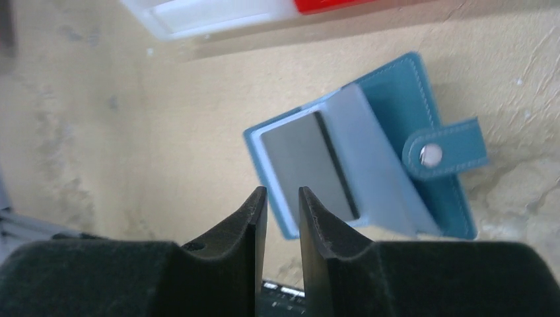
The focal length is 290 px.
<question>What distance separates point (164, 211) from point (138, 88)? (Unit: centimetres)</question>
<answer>It's about 13.6 cm.</answer>
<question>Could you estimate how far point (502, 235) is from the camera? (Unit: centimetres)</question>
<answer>Depth: 18.4 cm.</answer>
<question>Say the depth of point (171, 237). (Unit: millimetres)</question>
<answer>Its depth is about 330 mm.</answer>
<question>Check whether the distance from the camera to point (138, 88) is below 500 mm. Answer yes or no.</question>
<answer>yes</answer>
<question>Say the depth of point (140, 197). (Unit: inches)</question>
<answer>It's roughly 13.2 in from the lens.</answer>
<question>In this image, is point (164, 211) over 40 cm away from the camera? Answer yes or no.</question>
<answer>no</answer>
